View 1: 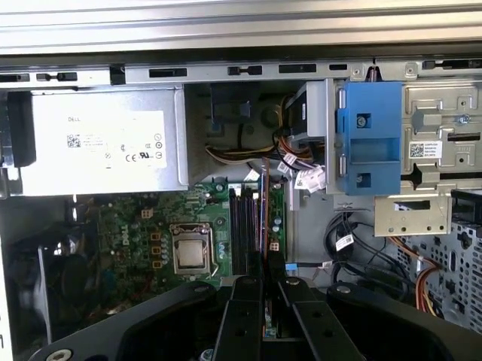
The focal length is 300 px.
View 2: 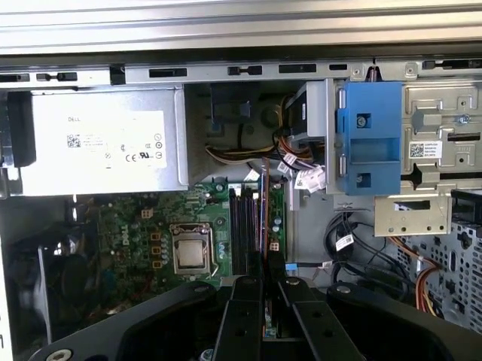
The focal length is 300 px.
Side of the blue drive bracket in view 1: right.
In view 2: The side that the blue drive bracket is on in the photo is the right.
